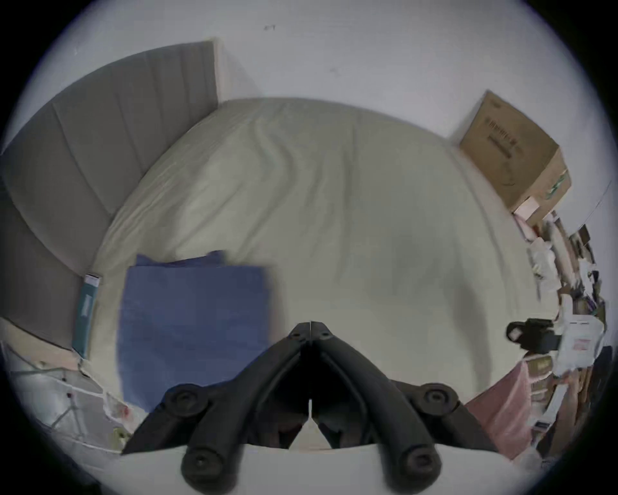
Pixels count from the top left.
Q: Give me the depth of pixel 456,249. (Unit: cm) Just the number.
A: 32.1
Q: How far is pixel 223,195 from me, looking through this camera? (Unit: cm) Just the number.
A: 31.6
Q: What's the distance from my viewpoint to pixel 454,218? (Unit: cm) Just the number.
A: 37.6
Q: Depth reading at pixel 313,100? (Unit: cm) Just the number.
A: 71.4
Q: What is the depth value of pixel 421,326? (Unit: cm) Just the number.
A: 23.2
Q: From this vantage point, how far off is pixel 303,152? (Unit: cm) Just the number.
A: 41.7
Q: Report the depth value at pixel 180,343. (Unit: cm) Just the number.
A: 18.1
